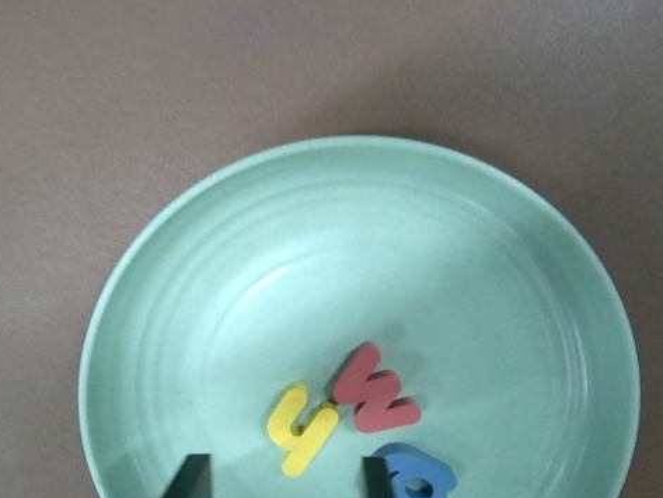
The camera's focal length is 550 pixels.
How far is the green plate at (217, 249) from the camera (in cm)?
19.3
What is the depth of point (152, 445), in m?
0.216
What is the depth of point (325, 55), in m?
0.193
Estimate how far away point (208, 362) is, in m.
0.215
